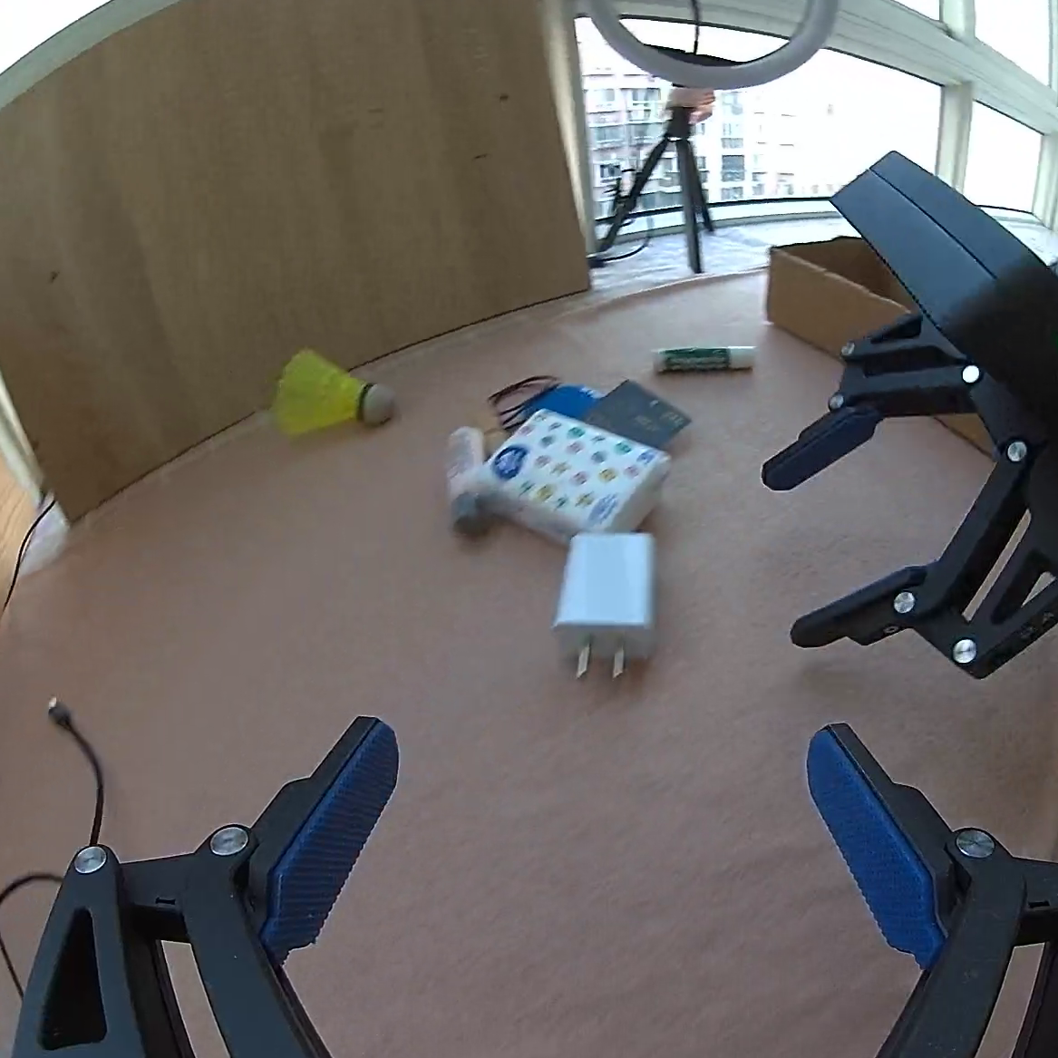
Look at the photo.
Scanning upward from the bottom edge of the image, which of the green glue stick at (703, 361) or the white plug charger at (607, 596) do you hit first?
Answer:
the white plug charger
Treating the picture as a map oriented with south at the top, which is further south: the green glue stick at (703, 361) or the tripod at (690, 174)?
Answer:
the tripod
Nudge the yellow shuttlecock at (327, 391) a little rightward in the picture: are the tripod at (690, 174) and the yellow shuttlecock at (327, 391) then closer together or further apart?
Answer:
closer together
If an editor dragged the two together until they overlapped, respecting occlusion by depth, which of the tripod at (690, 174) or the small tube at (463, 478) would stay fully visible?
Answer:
the small tube
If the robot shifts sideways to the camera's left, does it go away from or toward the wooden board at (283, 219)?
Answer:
toward
